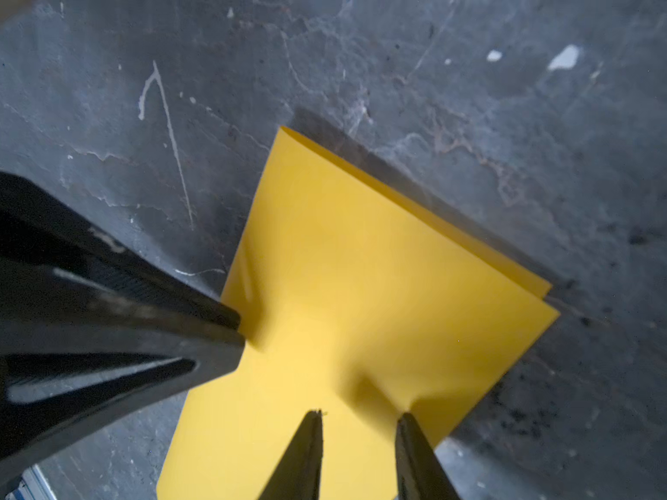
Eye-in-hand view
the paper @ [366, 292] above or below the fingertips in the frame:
above
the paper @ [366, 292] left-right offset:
right: 0.4 cm
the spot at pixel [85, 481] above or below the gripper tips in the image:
below
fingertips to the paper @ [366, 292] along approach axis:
1.9 cm
